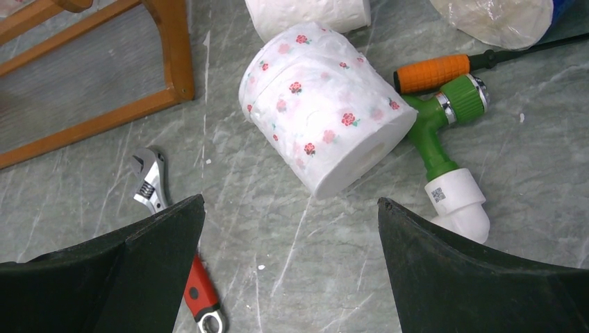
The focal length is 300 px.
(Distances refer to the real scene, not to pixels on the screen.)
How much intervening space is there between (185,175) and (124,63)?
210 millimetres

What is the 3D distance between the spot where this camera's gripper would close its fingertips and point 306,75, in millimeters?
117

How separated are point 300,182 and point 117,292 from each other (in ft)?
0.829

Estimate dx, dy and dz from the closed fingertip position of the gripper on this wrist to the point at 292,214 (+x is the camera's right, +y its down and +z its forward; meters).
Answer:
(-0.002, 0.035, 0.178)

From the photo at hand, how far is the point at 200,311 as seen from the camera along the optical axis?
337mm

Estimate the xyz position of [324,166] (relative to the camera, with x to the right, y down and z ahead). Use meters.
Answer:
(0.018, 0.001, 0.219)

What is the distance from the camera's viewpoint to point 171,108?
0.406m

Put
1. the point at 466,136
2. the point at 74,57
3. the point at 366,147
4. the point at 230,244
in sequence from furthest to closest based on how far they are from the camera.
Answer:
the point at 74,57, the point at 230,244, the point at 466,136, the point at 366,147

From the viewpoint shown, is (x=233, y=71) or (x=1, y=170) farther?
(x=1, y=170)

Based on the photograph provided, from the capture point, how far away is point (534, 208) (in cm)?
25.3

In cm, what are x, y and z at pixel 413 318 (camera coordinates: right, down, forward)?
(3.8, 5.2, 10.1)

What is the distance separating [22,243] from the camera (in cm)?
48.1

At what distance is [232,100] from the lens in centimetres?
37.3

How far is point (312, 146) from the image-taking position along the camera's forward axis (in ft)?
0.731

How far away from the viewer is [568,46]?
10.19 inches

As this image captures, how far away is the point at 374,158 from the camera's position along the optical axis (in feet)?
0.890

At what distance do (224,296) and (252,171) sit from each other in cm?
14.6

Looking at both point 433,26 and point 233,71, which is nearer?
point 433,26

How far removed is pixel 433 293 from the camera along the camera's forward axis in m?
0.085

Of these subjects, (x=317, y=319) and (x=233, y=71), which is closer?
(x=317, y=319)

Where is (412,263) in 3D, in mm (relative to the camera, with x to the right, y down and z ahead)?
(38, 33, 101)

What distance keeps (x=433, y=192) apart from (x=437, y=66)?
0.116 metres

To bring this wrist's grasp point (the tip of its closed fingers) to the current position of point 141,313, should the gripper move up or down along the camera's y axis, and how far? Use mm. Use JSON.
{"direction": "down", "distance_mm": 28}

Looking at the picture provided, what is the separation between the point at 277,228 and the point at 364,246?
0.095 metres

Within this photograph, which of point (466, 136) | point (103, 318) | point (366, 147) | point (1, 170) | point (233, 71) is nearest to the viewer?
point (103, 318)

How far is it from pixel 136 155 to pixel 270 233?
0.702 ft

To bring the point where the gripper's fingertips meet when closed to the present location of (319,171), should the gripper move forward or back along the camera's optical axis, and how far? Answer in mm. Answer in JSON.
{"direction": "forward", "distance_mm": 72}
